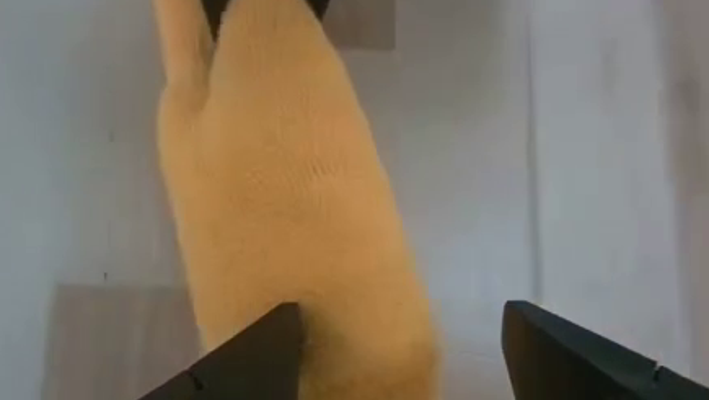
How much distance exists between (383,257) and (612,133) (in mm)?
98

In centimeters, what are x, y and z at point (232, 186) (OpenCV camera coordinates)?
(-2.8, -0.3, 12.3)

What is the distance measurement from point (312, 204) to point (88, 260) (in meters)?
0.069

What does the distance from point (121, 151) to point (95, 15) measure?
0.044 metres

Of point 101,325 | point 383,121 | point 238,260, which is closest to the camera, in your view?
point 238,260

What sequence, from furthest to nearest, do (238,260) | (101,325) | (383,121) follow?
(383,121)
(101,325)
(238,260)

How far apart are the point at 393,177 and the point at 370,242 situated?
0.042 meters

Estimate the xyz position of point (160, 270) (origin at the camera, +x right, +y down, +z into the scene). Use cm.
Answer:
(-5.4, 1.9, 14.5)

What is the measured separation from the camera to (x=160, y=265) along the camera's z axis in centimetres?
14.5

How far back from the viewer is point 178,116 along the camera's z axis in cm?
13.5

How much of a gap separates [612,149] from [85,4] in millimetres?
170

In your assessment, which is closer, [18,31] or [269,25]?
[269,25]

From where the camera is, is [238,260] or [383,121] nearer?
[238,260]

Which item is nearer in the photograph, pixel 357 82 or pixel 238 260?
pixel 238 260

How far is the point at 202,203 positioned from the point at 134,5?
79mm

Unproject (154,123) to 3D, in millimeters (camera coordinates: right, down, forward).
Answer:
(-59, -22, 155)

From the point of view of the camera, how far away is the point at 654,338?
0.155 metres

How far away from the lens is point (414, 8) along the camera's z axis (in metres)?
0.175

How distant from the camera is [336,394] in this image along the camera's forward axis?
0.111 metres

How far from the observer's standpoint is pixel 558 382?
0.269ft

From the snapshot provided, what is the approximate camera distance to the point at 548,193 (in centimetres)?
16.3

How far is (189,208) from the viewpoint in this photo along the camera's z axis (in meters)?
0.126

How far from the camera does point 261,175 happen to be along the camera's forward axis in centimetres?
12.3
